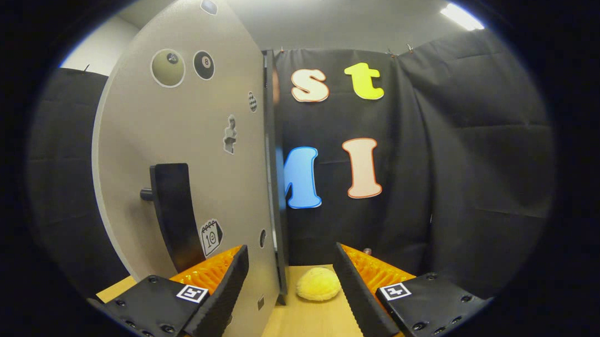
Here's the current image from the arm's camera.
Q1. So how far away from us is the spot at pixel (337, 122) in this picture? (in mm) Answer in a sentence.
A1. The range from the camera to the spot at pixel (337, 122) is 829mm.

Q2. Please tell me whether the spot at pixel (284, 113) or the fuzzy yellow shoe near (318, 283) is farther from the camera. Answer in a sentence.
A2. From the camera's viewpoint, the farther of the spot at pixel (284, 113) and the fuzzy yellow shoe near (318, 283) is the spot at pixel (284, 113).

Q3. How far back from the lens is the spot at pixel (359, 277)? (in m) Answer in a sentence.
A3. In this image, the depth of the spot at pixel (359, 277) is roughly 0.092m.

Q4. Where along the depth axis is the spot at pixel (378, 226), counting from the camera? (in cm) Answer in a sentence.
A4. The range from the camera to the spot at pixel (378, 226) is 78.6cm.

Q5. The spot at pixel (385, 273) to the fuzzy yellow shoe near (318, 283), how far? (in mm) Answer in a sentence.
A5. The segment joining the spot at pixel (385, 273) and the fuzzy yellow shoe near (318, 283) has a length of 480mm.

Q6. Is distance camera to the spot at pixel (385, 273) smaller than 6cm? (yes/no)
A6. no

